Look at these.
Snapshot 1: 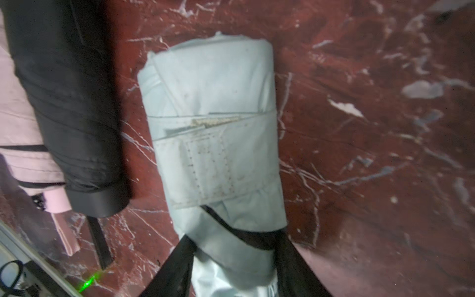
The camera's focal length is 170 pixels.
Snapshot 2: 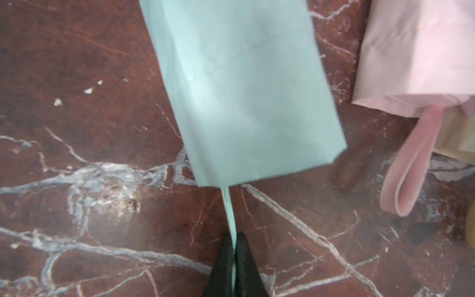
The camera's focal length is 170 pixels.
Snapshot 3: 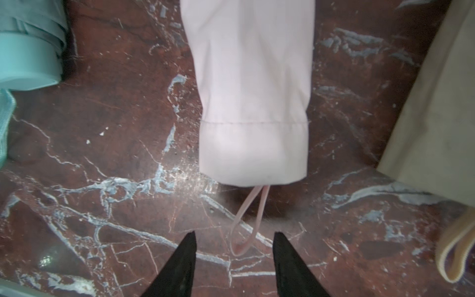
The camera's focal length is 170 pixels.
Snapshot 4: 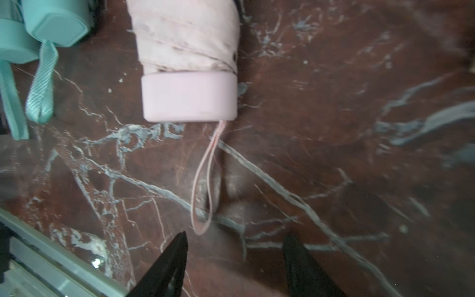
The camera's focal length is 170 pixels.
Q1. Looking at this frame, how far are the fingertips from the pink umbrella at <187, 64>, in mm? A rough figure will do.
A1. 93 millimetres

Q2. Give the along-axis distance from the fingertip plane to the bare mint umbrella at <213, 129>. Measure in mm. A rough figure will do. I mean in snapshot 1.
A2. 11 millimetres

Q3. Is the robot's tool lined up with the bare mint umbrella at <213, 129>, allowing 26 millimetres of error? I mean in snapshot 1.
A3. No

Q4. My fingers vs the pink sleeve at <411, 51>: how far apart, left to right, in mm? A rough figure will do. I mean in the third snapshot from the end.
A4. 82 millimetres right

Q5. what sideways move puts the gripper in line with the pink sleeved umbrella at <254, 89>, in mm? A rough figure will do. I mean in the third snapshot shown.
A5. 9 millimetres right

